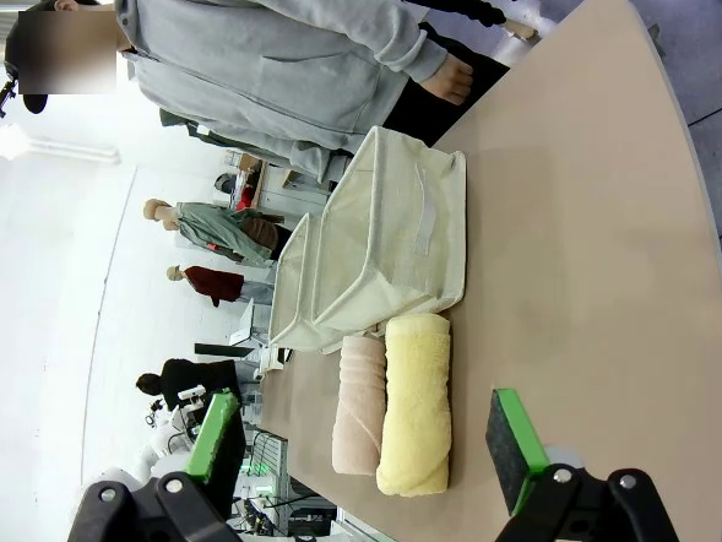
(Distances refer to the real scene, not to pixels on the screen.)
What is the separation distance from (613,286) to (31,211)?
5.907 metres

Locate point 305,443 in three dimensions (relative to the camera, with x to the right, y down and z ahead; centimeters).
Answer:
(-14.0, 42.9, 105.3)

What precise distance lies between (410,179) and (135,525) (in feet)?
1.668

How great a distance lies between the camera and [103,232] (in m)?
4.730

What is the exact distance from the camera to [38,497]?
3.274 meters

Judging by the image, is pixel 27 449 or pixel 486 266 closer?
pixel 486 266

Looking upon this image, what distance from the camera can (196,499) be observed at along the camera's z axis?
0.084 meters

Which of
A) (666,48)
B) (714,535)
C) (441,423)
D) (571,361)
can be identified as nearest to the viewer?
(714,535)

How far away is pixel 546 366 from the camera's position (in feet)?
1.231

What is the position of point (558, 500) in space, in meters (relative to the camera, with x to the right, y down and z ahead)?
(0.042, 0.048, 0.079)

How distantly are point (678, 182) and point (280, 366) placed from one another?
2438 mm

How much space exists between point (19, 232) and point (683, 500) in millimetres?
5915

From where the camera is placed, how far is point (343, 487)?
0.763 metres

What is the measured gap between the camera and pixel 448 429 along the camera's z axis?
481mm

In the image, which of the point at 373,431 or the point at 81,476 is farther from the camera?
the point at 81,476

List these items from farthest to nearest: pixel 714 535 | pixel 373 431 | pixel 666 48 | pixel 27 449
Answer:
pixel 27 449
pixel 666 48
pixel 373 431
pixel 714 535

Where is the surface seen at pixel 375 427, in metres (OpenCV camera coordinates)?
(0.021, 0.230, 0.631)

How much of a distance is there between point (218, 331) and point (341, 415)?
177.85 inches

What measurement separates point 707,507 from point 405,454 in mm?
322

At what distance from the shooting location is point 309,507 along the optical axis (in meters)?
2.124

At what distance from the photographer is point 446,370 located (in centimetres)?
51.6

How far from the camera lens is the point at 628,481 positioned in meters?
0.082

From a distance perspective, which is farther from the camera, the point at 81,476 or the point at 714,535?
the point at 81,476
